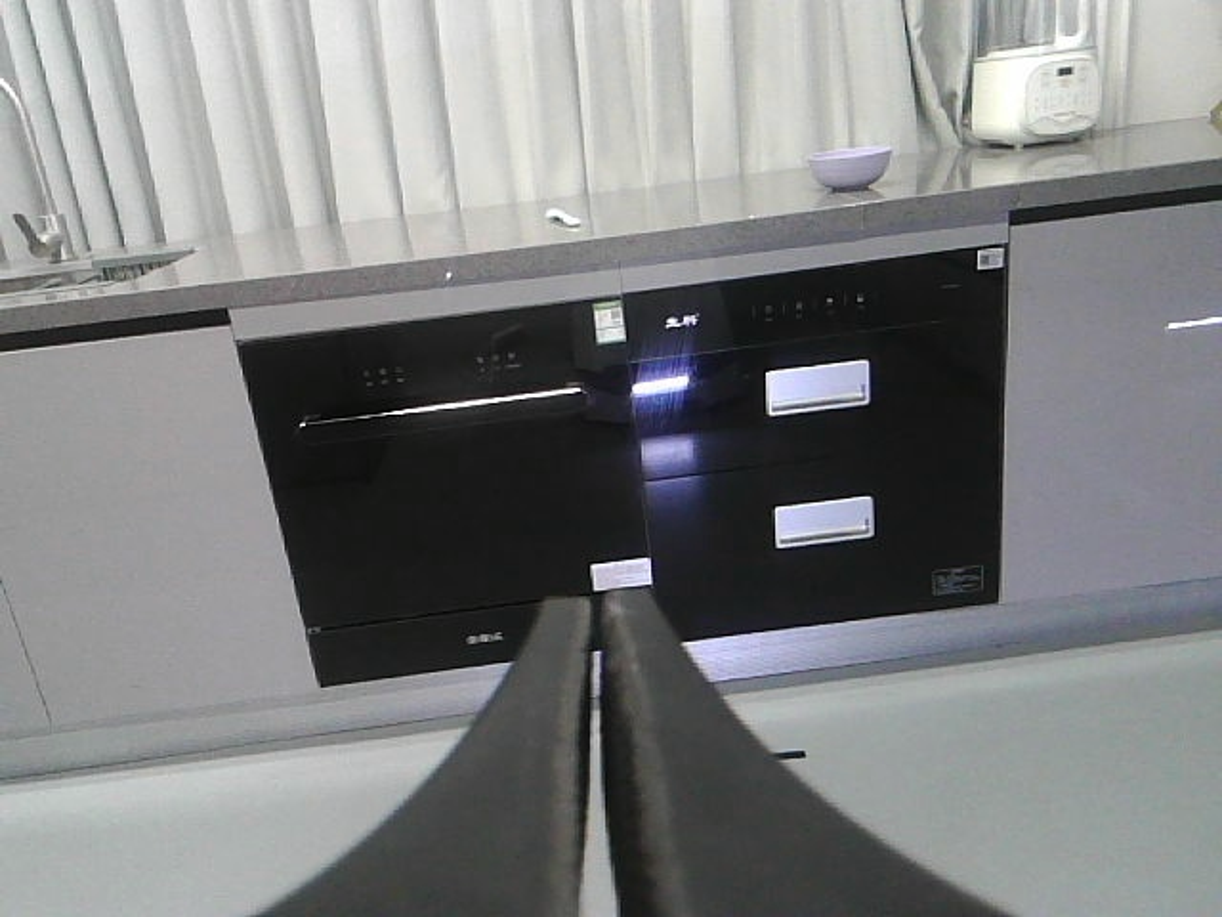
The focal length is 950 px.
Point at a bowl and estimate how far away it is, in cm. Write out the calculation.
Pixel: (850, 170)
Endpoints: (813, 172), (887, 167)
Size in pixels = √((887 − 813)² + (172 − 167)²) = 74 px
Actual size ≈ 11.3 cm
Depth = focal length × actual size / size in pixels = 950 × 11.3 / 74 = 145.1 cm
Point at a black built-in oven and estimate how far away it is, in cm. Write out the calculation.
Pixel: (449, 497)
Endpoints: (279, 514), (639, 469)
Size in pixels = √((639 − 279)² + (514 − 469)²) = 363 px
Actual size ≈ 57.6 cm
Depth = focal length × actual size / size in pixels = 950 × 57.6 / 363 = 150.7 cm
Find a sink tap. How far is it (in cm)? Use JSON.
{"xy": [52, 237], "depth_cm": 181.8}
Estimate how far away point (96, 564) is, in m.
1.52
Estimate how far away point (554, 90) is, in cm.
192.7
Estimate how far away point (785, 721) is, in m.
1.57
